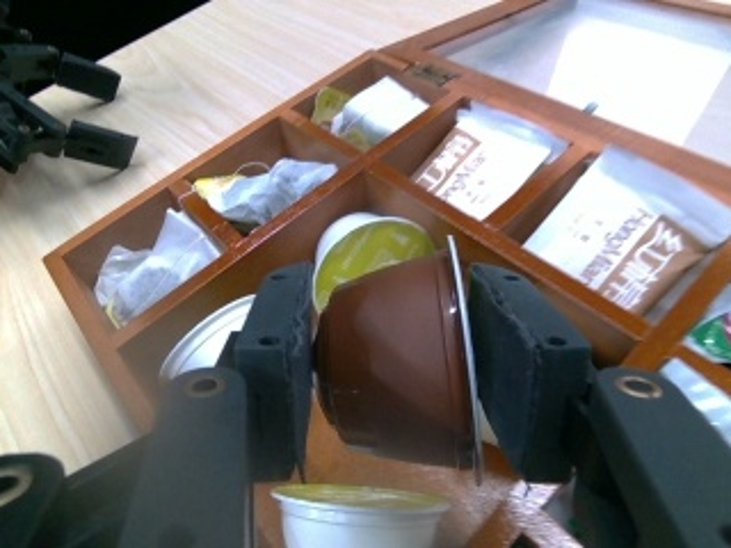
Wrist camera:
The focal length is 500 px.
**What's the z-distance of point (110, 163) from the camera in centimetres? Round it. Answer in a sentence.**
Point (110, 163) sits about 31 cm away.

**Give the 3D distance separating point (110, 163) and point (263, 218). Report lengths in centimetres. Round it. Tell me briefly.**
Roughly 16 cm.

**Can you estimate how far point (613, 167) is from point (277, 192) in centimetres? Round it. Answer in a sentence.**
My estimate is 13 cm.

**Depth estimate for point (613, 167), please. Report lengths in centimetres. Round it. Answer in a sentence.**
Its depth is about 18 cm.

